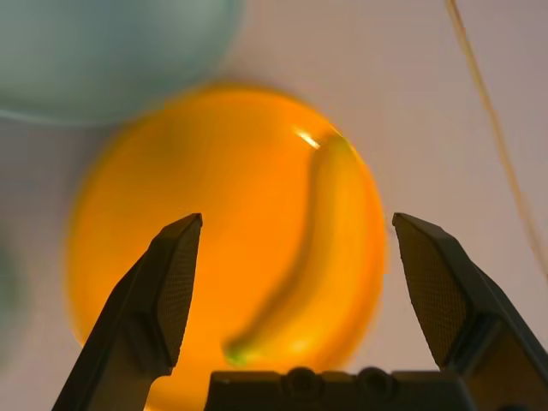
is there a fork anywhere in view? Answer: No, there's no fork in view.
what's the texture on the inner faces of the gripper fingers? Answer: They have a fine ridged, grid-like texture.
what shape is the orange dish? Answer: It's round.
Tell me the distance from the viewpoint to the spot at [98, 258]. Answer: about 180 mm
